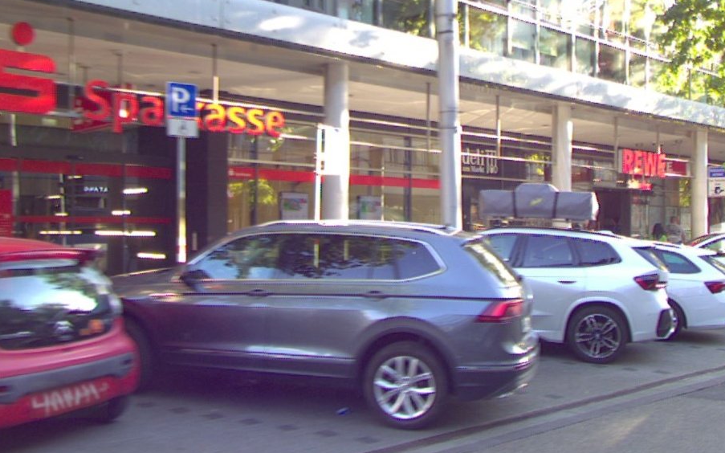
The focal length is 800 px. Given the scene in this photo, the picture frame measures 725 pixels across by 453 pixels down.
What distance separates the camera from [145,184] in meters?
15.9

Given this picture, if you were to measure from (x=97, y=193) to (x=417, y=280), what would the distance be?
512 inches

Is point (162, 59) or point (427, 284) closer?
point (427, 284)

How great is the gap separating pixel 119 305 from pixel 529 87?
1096 centimetres

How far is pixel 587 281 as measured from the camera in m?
10.0

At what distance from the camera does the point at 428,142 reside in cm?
1980

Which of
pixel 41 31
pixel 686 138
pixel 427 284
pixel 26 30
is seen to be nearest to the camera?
pixel 427 284

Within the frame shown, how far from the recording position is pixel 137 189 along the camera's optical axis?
16.5 metres

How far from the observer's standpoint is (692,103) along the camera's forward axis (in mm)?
19865

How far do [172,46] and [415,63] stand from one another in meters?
4.16

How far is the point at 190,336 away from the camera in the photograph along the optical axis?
7.22m

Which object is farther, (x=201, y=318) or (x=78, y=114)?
(x=78, y=114)

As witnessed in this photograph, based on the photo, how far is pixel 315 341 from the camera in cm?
683

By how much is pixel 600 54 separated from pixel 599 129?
4.00 metres

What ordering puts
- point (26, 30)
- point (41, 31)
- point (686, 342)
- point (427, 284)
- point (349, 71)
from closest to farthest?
point (427, 284), point (26, 30), point (41, 31), point (686, 342), point (349, 71)

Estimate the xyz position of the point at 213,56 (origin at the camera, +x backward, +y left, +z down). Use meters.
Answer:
(-11.94, 2.26, -2.46)

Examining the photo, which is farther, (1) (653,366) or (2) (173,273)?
(1) (653,366)

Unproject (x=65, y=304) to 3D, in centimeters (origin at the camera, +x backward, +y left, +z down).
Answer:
(-587, 222, 56)

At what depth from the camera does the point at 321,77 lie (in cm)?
1354

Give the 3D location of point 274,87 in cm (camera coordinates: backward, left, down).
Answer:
(-1455, 162, -246)

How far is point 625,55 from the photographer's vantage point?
709 inches

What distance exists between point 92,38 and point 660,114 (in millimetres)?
13575

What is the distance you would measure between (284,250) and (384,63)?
6.56 m
